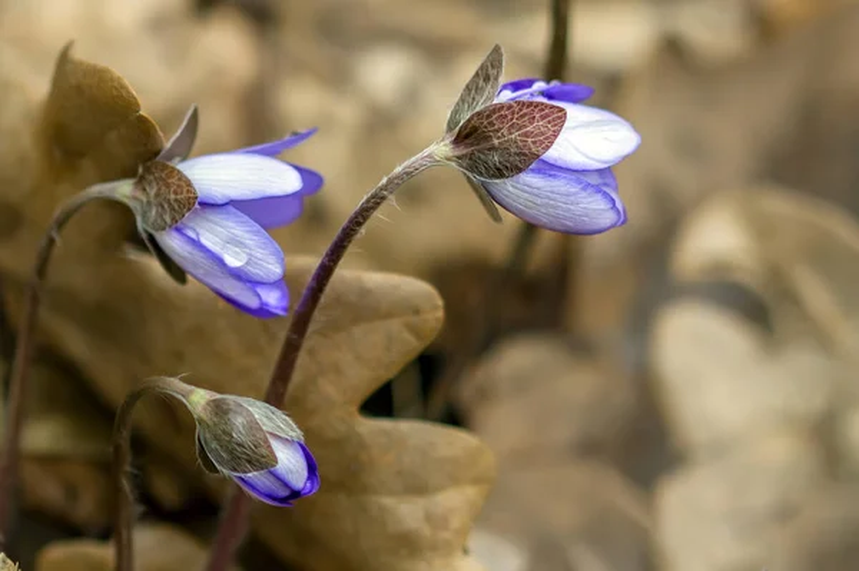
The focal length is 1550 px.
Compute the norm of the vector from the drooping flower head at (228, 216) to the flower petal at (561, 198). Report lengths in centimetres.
3.2 cm

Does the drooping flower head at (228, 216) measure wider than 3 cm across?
no

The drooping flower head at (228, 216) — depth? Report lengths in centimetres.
14.8 cm

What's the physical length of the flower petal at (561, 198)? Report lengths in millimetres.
13 mm

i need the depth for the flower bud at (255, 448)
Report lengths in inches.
5.5 in

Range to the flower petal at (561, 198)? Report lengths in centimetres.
14.4 cm

